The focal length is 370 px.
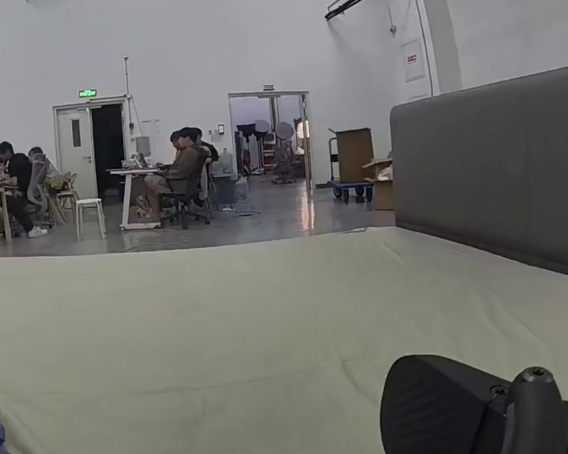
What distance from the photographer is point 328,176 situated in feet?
26.078

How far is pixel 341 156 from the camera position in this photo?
5920 mm

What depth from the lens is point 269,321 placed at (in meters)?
0.770

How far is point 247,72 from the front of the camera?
699.5cm

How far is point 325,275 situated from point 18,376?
79.6 centimetres

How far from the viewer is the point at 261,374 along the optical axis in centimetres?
57.2

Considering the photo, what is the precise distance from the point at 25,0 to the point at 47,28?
0.845m

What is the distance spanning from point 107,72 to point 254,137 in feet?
10.656

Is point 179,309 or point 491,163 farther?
point 491,163

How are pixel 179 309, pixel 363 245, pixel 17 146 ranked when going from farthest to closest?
pixel 17 146
pixel 363 245
pixel 179 309

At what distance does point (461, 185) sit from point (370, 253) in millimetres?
395

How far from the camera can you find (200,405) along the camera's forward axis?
1.583 ft

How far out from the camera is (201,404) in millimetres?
485

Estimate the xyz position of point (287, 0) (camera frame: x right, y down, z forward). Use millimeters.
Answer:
(332, -4731, 7005)

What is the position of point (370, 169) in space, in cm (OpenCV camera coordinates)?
(127.3, -79.4, 532.6)

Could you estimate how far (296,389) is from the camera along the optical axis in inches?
21.03

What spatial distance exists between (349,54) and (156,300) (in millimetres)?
8016

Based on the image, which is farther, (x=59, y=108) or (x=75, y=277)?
(x=59, y=108)

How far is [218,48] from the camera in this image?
670.9cm

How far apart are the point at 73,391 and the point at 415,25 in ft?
28.840

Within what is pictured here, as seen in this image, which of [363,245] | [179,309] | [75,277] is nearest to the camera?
[179,309]

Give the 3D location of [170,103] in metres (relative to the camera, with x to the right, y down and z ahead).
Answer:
(-2.105, -2.358, 6.574)

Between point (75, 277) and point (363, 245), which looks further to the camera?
point (363, 245)
